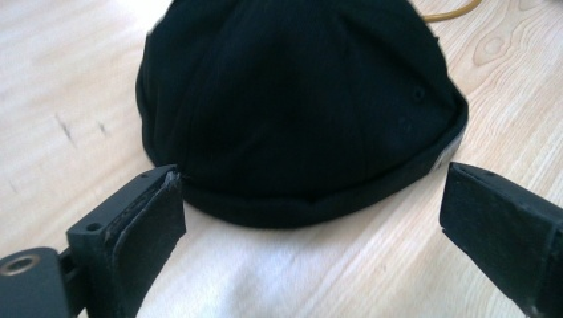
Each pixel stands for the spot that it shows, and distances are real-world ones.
Q1. how far between the point at [276, 105] and the point at [205, 88]
Reply in plain English.
A1. About 3.3 cm.

Q2. Compute the depth of the black fabric cap near [302, 105] in camera coordinates. Reply in plain English.
A2. Roughly 12.6 cm from the viewpoint.

Q3. Need depth of the point at [197, 81] from the camera. Reply in plain English.
A3. 13.2 cm or so.

Q4. I need to know if the point at [205, 88] is closer than 5.9 cm to the camera. Return a boolean.
A4. false

Q5. Need depth of the point at [380, 255] from the camera. Reply in plain English.
A5. Close to 15.4 cm.

Q6. If I drew a straight line from the black fabric cap near [302, 105] to the point at [380, 255], how long would it be? Reply in plain English.
A6. Roughly 9.1 cm in a straight line.

Q7. What distance separates the point at [466, 257] from the camera? Reply in plain English.
A7. I'd estimate 15.1 cm.

